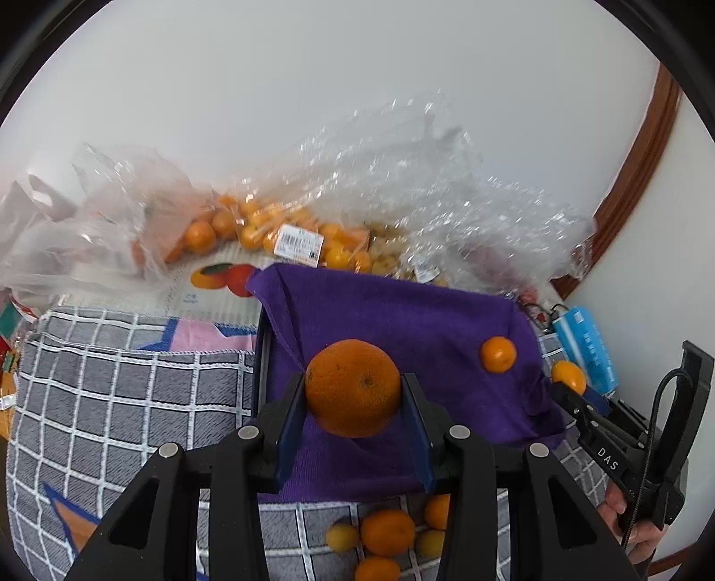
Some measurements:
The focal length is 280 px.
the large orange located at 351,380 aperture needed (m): 0.037
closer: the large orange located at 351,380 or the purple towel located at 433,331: large orange
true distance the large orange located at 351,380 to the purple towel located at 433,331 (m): 0.224
